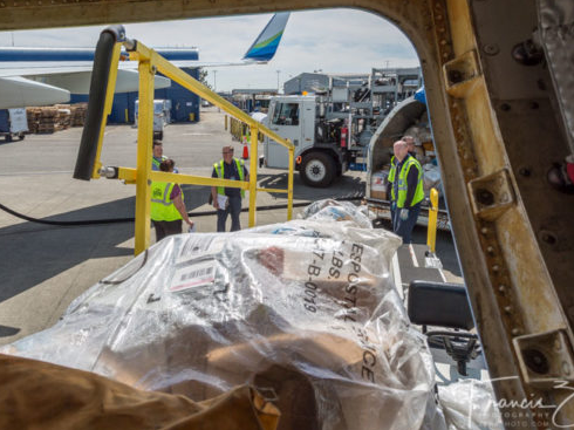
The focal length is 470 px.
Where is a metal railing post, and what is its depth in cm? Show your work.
Pixel: (143, 159)
Edges: (138, 253), (148, 59)
Size in pixels = sqrt((148 - 138)^2 + (253 - 59)^2) = 194 px
Real size: about 119.5 cm
Depth = focal length * real size / size in pixels = 470 * 119.5 / 194 = 289.5 cm
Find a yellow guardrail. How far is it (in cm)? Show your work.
Pixel: (147, 141)
Edges: (111, 68), (289, 218)
Size in pixels = sqrt((289 - 111)^2 + (218 - 68)^2) = 233 px
Real size: about 143.2 cm
Depth = focal length * real size / size in pixels = 470 * 143.2 / 233 = 288.9 cm
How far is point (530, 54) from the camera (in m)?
2.395
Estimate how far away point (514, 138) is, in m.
2.387
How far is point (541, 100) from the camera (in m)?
2.406
